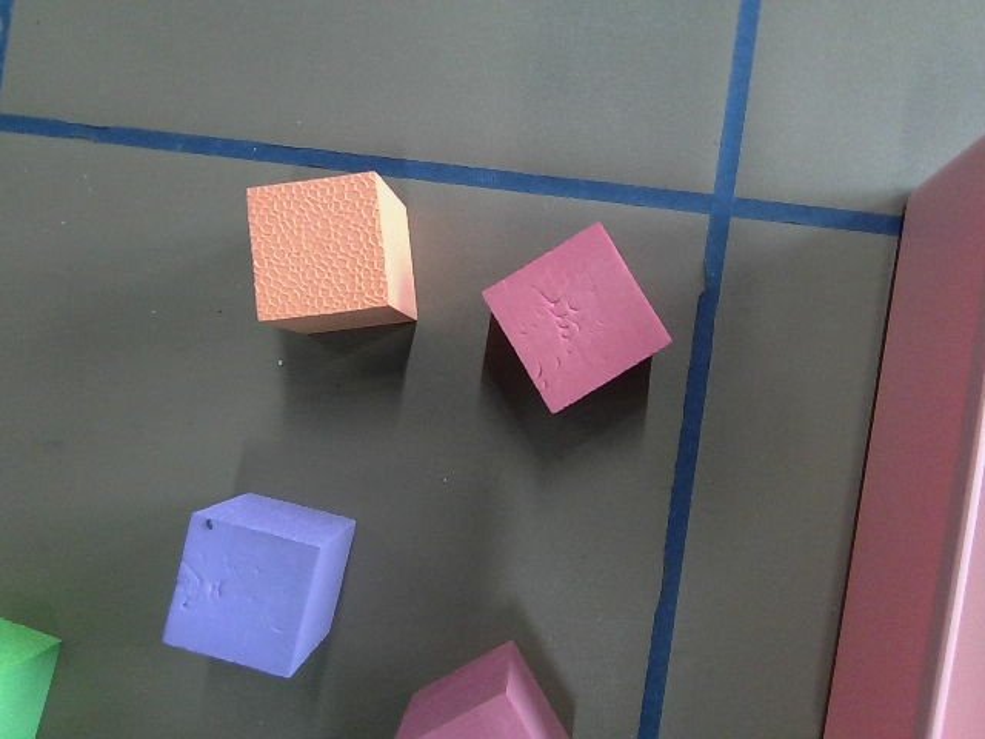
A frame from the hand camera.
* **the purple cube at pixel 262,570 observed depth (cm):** 31.2
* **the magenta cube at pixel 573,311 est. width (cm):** 5.9
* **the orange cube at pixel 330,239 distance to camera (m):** 0.312
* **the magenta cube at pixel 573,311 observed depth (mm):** 304
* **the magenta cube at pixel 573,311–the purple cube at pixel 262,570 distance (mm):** 176
